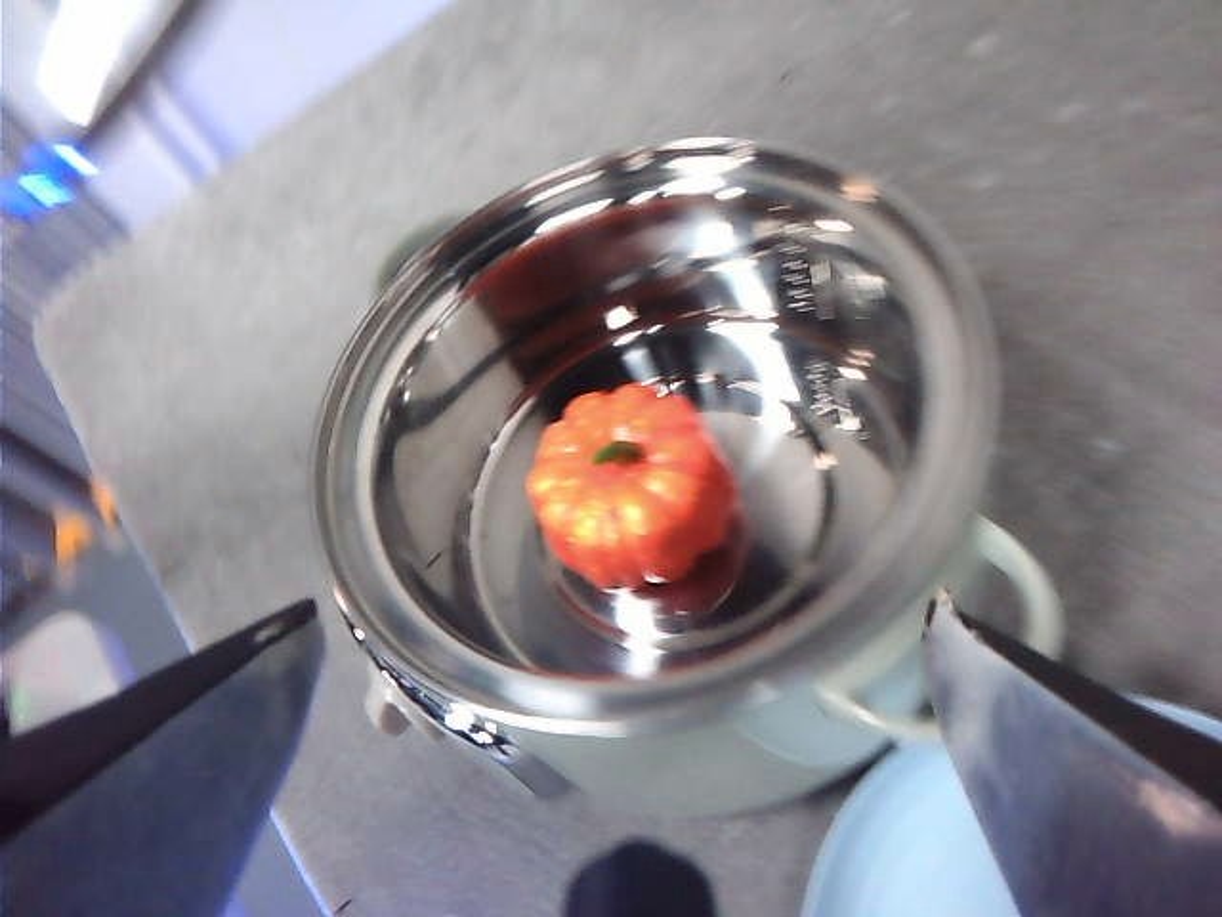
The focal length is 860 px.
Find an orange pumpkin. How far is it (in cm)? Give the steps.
Pixel: (631, 482)
Opposite edges: (583, 396), (674, 579)
Span in pixels = √((674 − 583)² + (579 − 396)²) = 204 px
Actual span ≈ 7.8 cm
Distance from the camera = focal length × actual span ÷ span in pixels = 860 × 7.8 ÷ 204 = 32.9 cm
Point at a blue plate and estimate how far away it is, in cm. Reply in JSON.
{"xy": [905, 849], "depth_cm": 31.6}
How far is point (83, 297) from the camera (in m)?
0.673
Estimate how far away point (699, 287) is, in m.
0.375
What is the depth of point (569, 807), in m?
0.362
